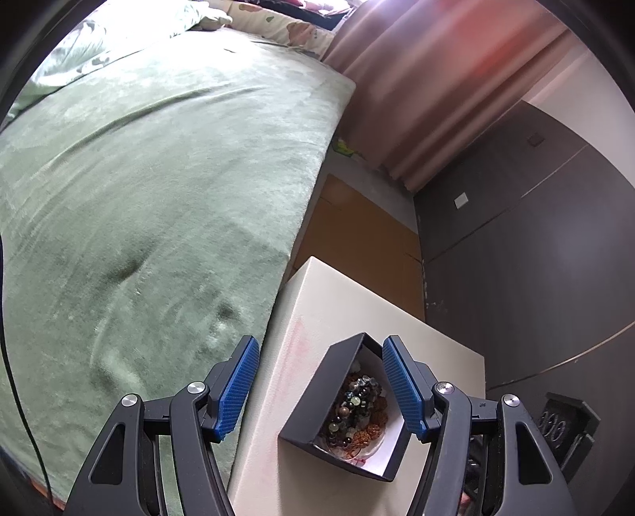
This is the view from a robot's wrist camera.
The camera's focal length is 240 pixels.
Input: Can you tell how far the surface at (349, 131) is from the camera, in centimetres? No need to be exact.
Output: approximately 136 cm
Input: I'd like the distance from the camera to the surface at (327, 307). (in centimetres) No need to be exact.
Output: approximately 29 cm
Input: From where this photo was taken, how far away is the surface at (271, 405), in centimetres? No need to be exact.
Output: approximately 20 cm
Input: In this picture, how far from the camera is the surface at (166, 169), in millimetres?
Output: approximately 251 mm
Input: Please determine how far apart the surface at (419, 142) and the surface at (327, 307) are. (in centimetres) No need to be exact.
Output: approximately 146 cm
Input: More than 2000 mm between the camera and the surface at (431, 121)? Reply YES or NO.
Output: NO
